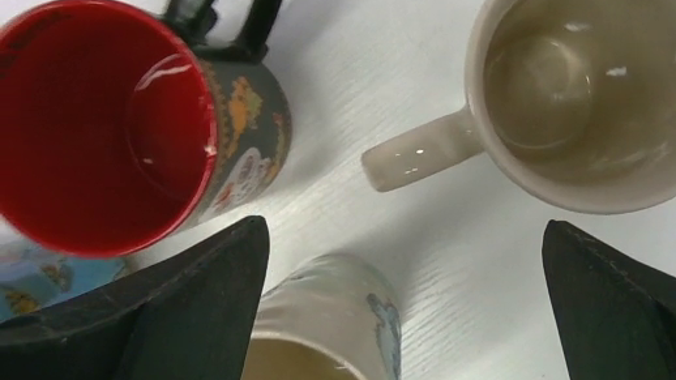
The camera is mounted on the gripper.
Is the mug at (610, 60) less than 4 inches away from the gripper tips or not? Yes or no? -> no
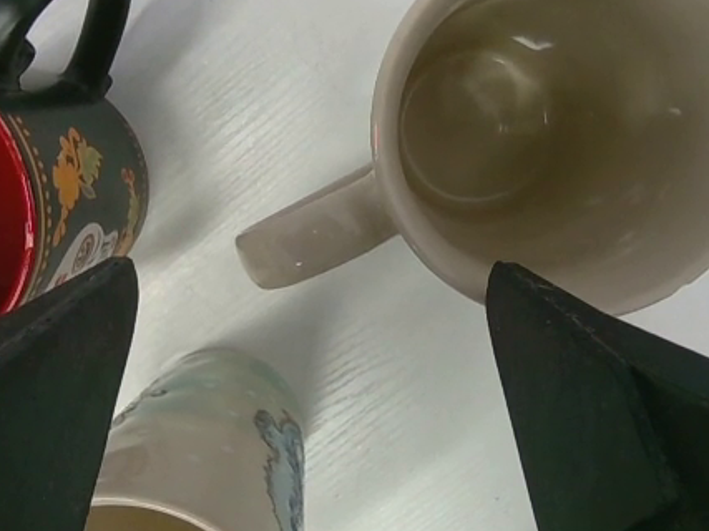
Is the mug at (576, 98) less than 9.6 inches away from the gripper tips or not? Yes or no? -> yes
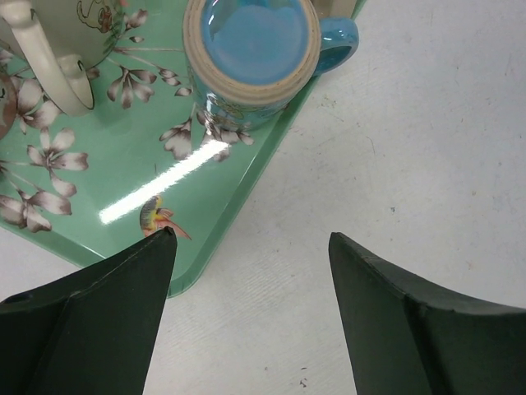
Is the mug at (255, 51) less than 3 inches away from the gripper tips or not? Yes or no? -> no
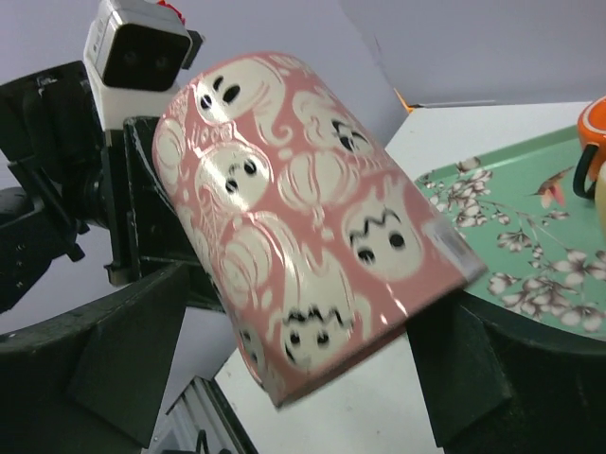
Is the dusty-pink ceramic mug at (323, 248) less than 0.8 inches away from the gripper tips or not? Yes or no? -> no
